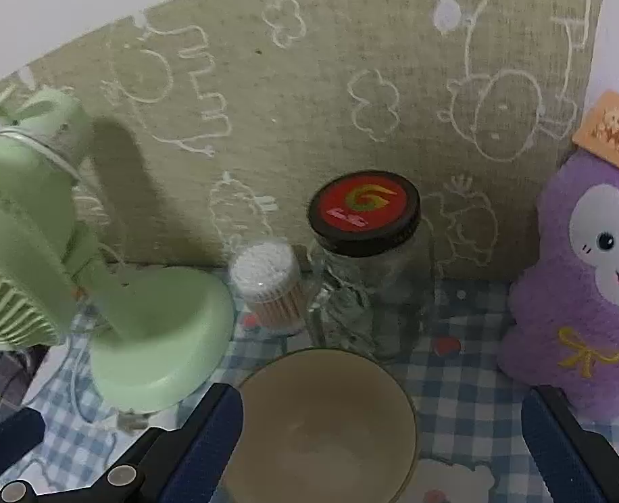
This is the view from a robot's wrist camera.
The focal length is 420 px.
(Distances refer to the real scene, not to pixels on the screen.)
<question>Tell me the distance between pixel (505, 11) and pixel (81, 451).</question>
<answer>Roughly 488 mm.</answer>
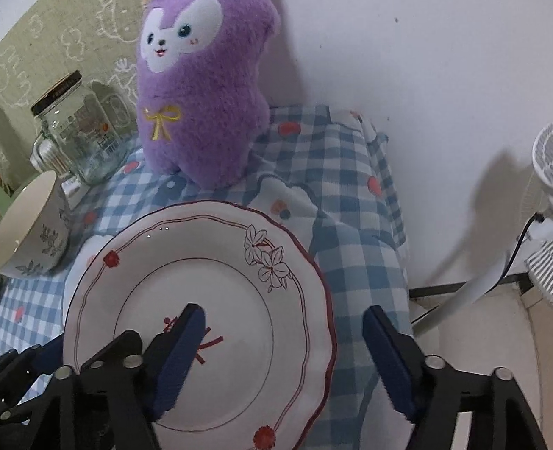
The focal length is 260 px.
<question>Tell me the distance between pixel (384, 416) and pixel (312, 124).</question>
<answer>Roughly 259 mm.</answer>
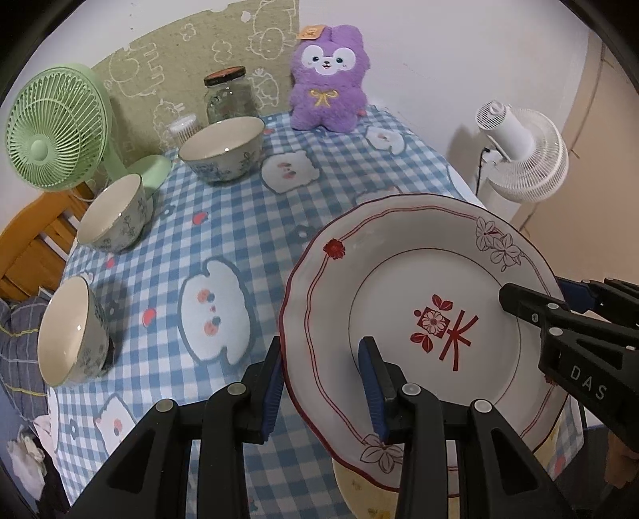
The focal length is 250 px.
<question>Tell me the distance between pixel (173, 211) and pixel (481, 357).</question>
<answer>Roughly 383 mm.</answer>
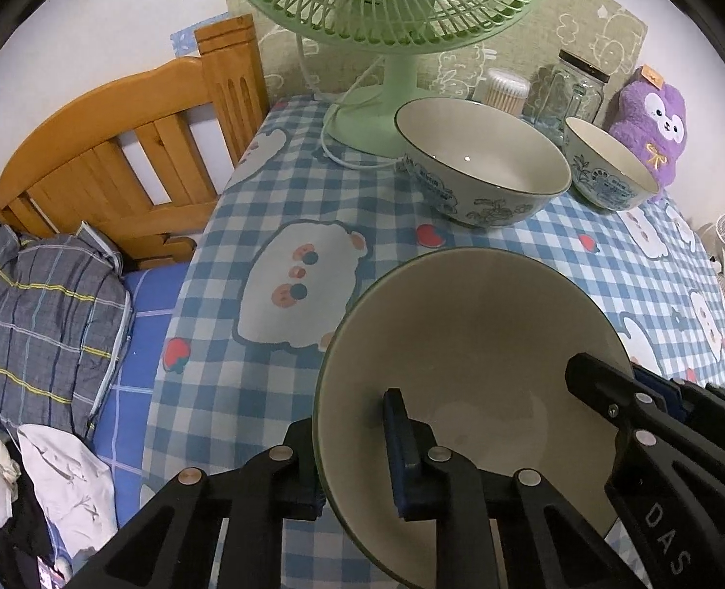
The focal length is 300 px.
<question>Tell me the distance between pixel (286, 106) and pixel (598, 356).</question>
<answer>Roughly 408 mm.</answer>
